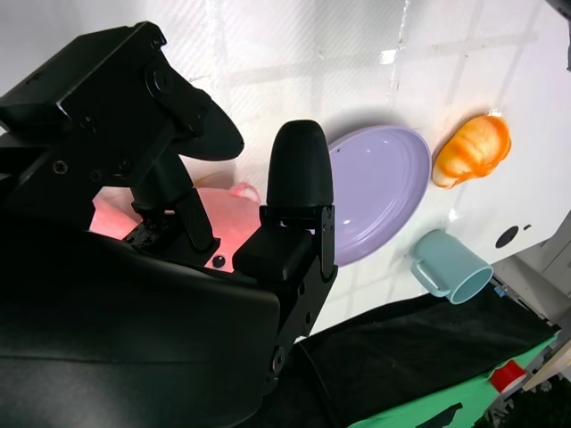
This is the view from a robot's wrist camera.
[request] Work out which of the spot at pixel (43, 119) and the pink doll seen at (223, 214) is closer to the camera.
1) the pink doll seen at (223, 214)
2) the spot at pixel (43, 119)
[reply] 2
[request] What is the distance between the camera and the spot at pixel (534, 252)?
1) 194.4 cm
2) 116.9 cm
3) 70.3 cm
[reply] 1
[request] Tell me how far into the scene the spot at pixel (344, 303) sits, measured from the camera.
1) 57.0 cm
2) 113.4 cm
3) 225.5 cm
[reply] 1
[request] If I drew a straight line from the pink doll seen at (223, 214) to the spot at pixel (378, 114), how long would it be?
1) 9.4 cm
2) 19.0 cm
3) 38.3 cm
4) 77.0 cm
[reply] 2
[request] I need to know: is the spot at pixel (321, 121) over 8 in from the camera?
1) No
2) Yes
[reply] 2
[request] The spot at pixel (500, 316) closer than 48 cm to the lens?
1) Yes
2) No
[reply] 2
